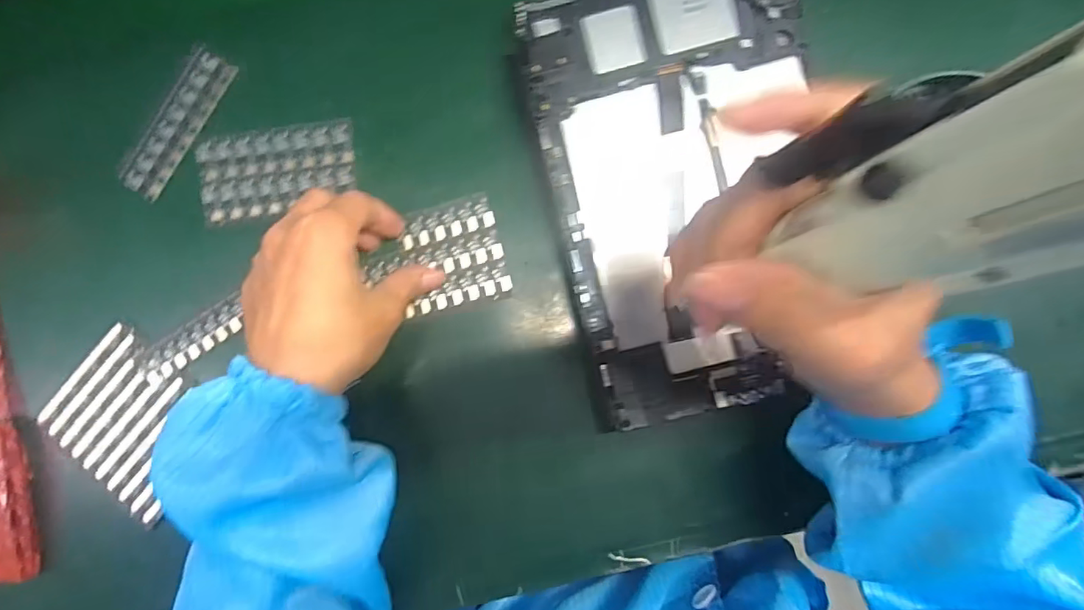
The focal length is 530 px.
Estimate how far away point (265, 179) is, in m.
0.321
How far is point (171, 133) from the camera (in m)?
0.323
